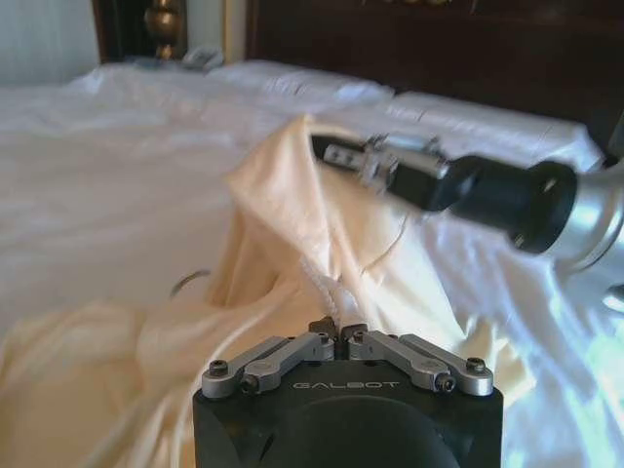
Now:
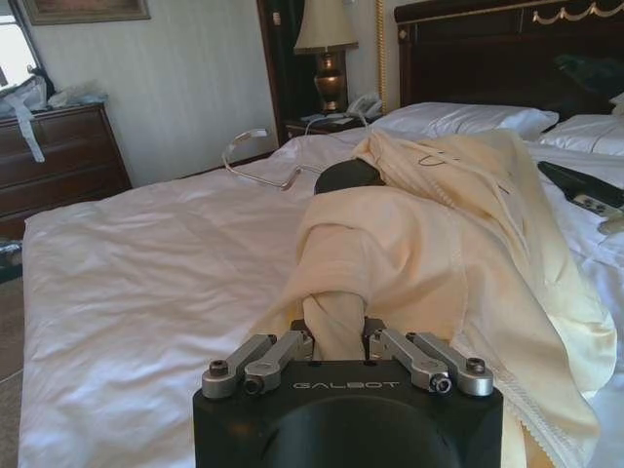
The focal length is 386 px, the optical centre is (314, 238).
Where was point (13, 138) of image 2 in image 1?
out of view
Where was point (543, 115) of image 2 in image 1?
[382, 89]
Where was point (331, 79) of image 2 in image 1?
[167, 19]
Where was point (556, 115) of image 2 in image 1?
[392, 90]
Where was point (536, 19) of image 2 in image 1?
out of view
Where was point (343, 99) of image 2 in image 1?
[181, 46]
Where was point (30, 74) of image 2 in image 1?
out of view
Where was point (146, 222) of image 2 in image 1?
out of view
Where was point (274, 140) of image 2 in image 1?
hidden
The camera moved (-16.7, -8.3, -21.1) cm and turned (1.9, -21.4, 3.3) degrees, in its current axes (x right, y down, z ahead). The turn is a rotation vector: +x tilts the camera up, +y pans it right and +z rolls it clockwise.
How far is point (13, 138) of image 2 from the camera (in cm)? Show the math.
Same point in image 1: out of view, so can't triangulate
Depth by eye ≈ 240.9 cm
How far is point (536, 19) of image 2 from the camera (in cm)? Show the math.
Same point in image 1: out of view, so can't triangulate
Depth by eye ≈ 166.7 cm
